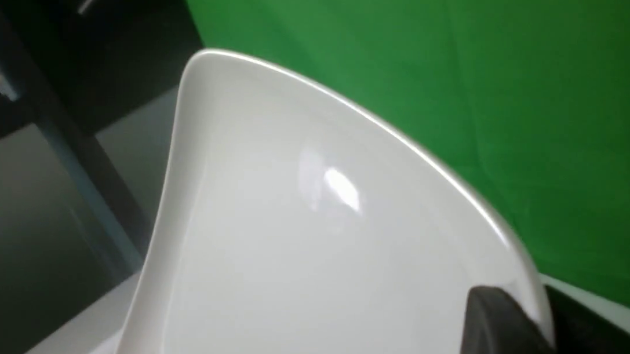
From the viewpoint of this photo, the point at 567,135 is 12 inches away.
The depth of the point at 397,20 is 14 inches.
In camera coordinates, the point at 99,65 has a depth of 26 inches.
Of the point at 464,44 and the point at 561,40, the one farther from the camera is the point at 464,44.
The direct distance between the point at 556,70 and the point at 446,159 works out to 5 inches.
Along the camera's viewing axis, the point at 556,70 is 12 inches out.
